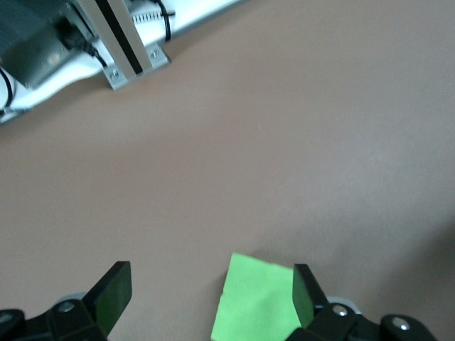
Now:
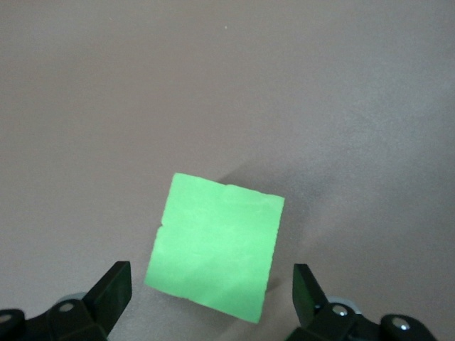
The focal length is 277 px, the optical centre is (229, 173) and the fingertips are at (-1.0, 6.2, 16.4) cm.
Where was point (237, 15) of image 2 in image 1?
[267, 117]
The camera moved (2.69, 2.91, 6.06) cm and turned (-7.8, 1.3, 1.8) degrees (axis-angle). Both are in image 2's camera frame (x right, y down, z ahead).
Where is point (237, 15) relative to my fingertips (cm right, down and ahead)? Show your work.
Match in image 1: (267, 117)
Lens distortion: small
With the camera's turn undone = (267, 117) rotated by (7.8, -1.3, -1.8) degrees = (259, 75)
Disparity in y = 75 − 15 = 60 px
Pixels from centre = 75 − 173 = -98 px
Depth = (focal length × move down − pixels from centre × move ahead) ÷ disparity = (277 × 2.91 − (-98) × 6.06) ÷ 60 = (806.07 − (-593.88)) ÷ 60 = 1399.95 ÷ 60 = 23.3 cm
Right of the camera ≈ 0.6 cm
Down from the camera ≈ -13.5 cm
From the fingertips = (right, down, depth) − fingertips = (0.6, -13.5, 23.3) − (-1.0, 6.2, 16.4) = (1.6, -19.7, 6.9) cm
Between the fingers? no
